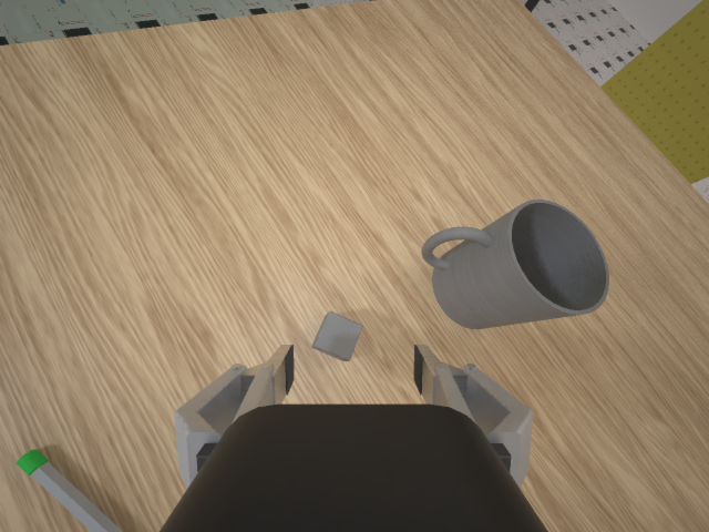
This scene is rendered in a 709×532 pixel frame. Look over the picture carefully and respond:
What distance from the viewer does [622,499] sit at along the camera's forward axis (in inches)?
9.95

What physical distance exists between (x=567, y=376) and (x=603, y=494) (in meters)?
0.10

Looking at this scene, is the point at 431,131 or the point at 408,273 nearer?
the point at 408,273

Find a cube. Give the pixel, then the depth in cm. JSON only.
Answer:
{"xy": [337, 336], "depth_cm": 20.4}

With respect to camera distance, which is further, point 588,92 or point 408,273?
point 588,92

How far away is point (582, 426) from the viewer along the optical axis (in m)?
0.27

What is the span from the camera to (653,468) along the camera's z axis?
27.2cm

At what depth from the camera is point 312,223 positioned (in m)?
0.26

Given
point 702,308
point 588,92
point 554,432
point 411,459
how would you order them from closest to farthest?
point 411,459 < point 554,432 < point 702,308 < point 588,92

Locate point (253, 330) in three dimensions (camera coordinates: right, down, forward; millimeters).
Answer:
(-84, 53, 217)

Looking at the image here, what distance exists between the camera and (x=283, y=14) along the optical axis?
348mm

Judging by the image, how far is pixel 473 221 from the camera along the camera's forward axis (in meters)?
0.32

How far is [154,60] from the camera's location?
27.6 centimetres

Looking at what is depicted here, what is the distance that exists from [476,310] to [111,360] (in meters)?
0.28

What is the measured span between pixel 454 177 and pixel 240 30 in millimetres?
318

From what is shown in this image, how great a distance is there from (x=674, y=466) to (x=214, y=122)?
1.977 feet

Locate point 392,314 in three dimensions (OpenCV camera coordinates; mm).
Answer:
(37, 46, 253)

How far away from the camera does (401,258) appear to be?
27.5 cm

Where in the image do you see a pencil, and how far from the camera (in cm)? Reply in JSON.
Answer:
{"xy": [65, 492], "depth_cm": 15.6}

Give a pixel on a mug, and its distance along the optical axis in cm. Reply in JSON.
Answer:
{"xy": [496, 275], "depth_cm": 19.4}
